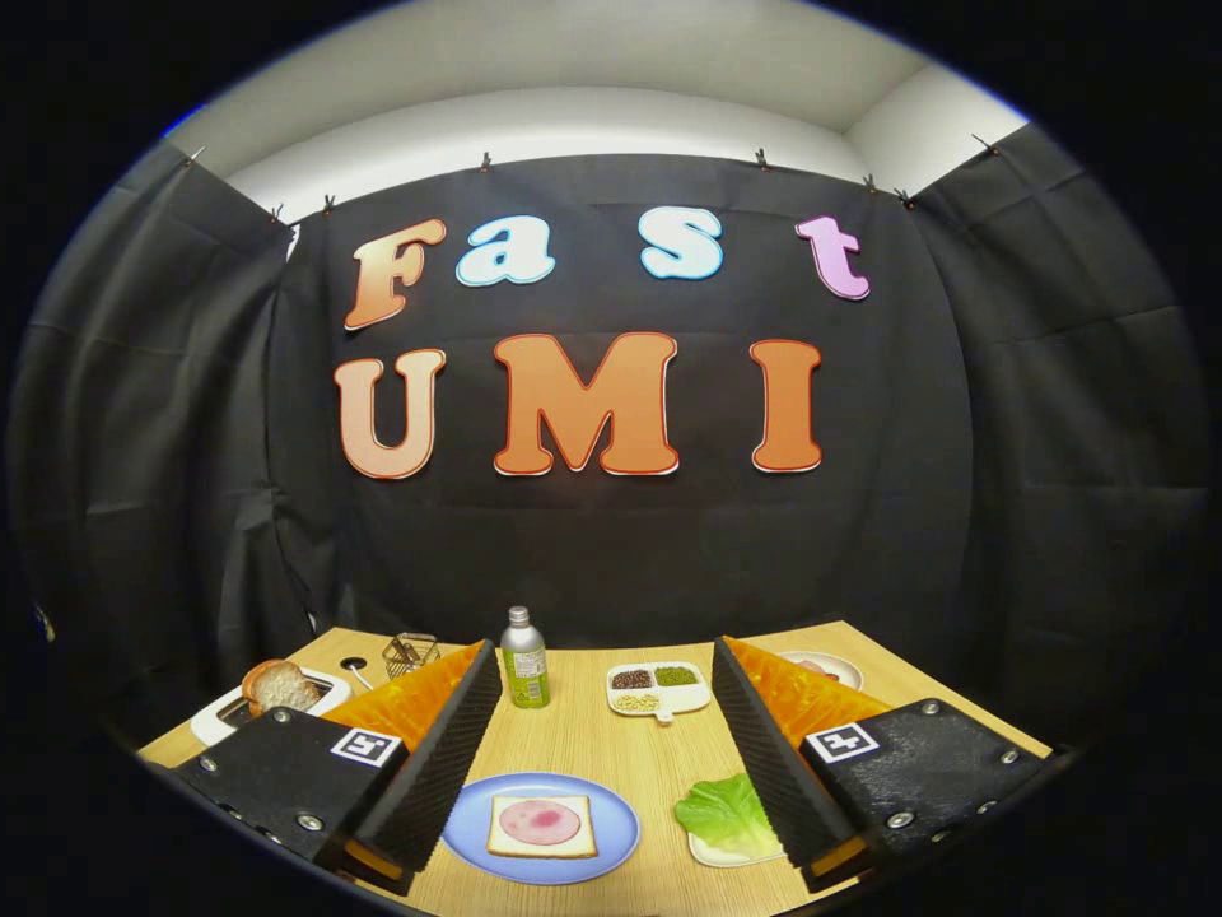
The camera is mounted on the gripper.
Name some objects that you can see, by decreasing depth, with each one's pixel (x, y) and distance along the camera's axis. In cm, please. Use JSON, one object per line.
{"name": "orange letter sign", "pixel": [357, 380], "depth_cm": 83.6}
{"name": "orange letter sign", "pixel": [388, 259], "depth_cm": 80.1}
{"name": "orange letter sign", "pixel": [787, 445], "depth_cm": 78.6}
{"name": "orange letter sign", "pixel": [628, 387], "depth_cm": 78.3}
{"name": "light blue letter sign", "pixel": [513, 248], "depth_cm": 78.0}
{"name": "light blue letter sign", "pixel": [684, 246], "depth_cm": 75.6}
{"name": "purple letter sign", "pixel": [829, 245], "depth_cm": 73.4}
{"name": "white divided tray", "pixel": [674, 699], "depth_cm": 54.1}
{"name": "green bottle", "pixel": [522, 645], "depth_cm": 52.0}

